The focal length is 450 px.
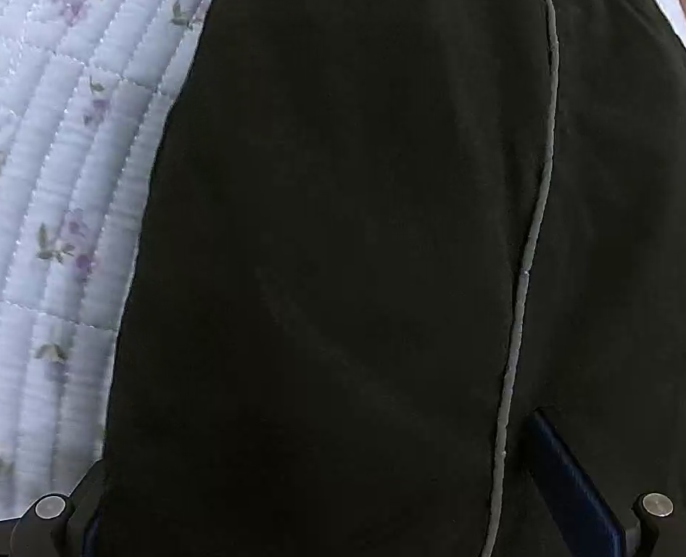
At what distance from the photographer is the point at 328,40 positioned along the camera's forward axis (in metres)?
0.096

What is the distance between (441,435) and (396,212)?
4.9cm

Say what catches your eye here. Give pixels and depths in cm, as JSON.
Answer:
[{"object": "large black garment", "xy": [352, 241], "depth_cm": 9.0}]

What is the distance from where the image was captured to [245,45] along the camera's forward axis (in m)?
0.091

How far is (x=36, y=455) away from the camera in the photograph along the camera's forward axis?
84 mm

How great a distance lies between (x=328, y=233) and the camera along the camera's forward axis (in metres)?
0.089

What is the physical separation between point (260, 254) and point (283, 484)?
1.78 inches

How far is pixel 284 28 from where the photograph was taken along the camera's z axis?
0.308 ft

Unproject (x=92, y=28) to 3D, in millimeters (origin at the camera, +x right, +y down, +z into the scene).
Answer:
(-69, -68, 94)

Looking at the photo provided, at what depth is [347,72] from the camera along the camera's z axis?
95mm

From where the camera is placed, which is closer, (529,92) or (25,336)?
(25,336)

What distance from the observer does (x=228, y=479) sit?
79mm

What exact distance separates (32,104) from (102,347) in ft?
0.214

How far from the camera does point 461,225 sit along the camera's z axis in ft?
0.316

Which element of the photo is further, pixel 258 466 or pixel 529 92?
pixel 529 92

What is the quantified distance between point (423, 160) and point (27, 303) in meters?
0.099

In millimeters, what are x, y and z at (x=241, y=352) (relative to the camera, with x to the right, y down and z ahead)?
(-19, 14, 83)
